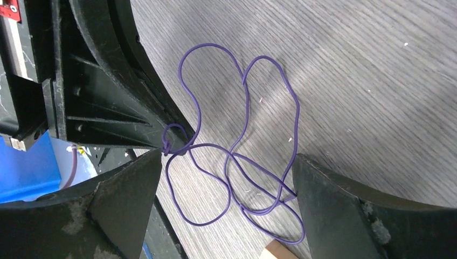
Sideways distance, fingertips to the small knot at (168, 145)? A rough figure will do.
Around 0.04 m left.
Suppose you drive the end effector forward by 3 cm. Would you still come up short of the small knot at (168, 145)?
no
